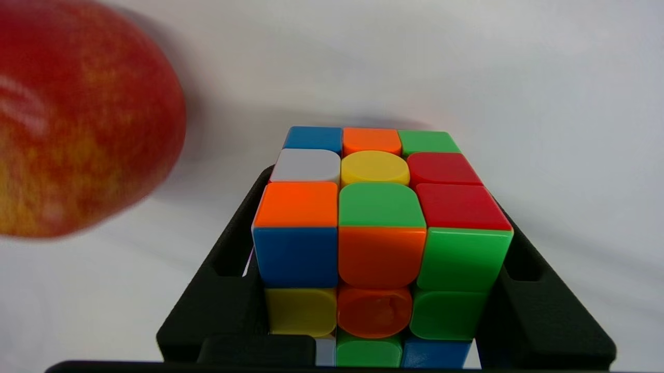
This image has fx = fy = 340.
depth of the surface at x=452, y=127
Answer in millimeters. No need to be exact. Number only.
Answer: 145
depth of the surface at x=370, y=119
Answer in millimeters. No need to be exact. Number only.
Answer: 150
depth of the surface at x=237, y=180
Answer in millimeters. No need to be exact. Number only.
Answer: 172
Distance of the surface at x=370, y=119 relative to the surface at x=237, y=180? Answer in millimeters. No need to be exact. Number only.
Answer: 72
